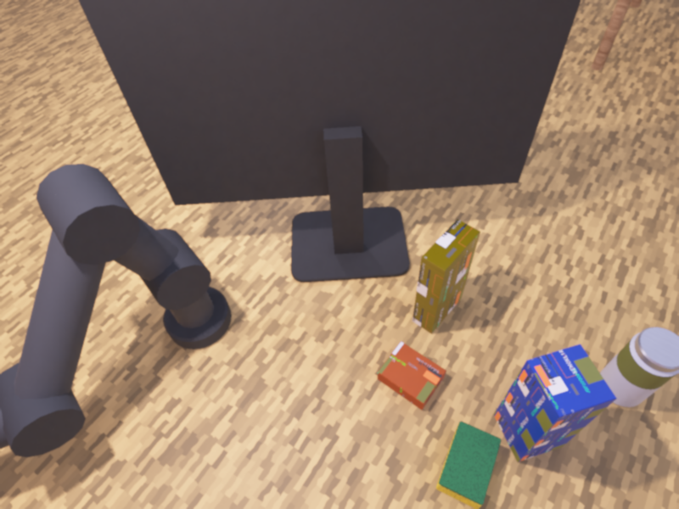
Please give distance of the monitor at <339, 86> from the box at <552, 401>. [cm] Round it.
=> About 47 centimeters.
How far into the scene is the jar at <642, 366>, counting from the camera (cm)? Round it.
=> About 62 centimeters.
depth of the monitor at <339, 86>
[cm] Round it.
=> I'd estimate 64 centimeters.
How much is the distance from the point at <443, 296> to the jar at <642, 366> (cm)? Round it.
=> Looks like 27 centimeters.
